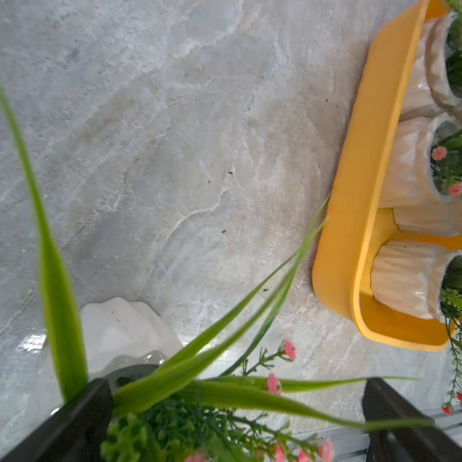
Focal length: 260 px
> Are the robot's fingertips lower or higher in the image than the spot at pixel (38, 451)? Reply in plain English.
The robot's fingertips are higher in the image.
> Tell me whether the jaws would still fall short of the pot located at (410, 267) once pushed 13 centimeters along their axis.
Yes
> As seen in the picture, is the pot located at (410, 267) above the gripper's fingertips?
Yes.
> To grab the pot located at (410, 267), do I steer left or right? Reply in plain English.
Relative to the gripper, the pot located at (410, 267) is on the right.
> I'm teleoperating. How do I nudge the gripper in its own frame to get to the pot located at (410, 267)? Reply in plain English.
The fingertips will meet the pot located at (410, 267) after a gripper-frame move of 21.0 centimeters to the right, 8.5 centimeters down and 21.0 centimeters forward.
